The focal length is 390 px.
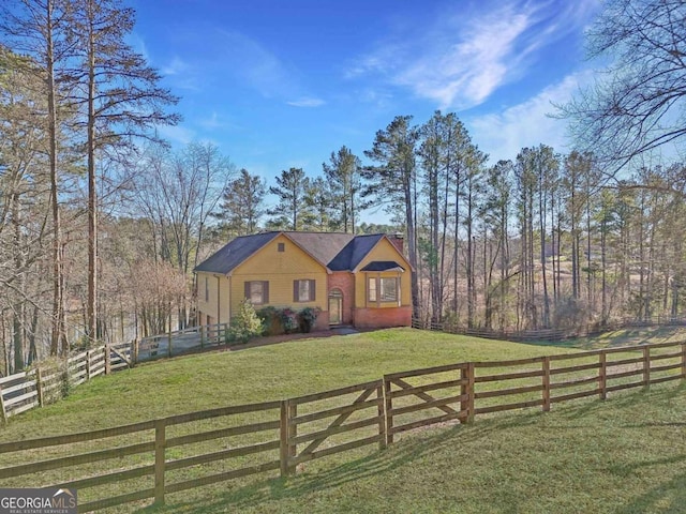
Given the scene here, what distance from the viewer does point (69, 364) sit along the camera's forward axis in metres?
11.0

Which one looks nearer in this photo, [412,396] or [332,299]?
[412,396]

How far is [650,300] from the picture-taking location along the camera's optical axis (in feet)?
97.7

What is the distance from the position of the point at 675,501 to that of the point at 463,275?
29.0 m

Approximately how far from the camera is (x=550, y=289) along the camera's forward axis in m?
32.6

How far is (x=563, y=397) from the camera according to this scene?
7551mm

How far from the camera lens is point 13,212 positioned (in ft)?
44.7

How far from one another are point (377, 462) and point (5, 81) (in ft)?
46.4

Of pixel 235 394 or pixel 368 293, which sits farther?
pixel 368 293

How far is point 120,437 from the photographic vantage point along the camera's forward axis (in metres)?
7.32

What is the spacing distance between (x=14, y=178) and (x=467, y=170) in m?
25.0

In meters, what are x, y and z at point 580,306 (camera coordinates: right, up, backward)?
(16.69, -3.50, -27.55)

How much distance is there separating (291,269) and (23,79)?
480 inches

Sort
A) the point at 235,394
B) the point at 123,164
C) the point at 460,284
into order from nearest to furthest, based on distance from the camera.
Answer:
1. the point at 235,394
2. the point at 123,164
3. the point at 460,284

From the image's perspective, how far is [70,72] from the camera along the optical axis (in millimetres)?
11859

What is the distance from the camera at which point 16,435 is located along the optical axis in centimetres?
786

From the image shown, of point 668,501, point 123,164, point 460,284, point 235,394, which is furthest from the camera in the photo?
point 460,284

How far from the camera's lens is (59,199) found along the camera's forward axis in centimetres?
1485

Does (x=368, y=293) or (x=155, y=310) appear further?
(x=155, y=310)

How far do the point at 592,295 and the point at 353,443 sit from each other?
30.7 meters

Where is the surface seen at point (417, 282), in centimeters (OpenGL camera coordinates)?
(547, -185, -2878)

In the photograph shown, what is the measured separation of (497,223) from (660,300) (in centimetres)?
1514

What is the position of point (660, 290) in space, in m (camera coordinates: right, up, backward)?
(23.12, -2.46, -28.50)
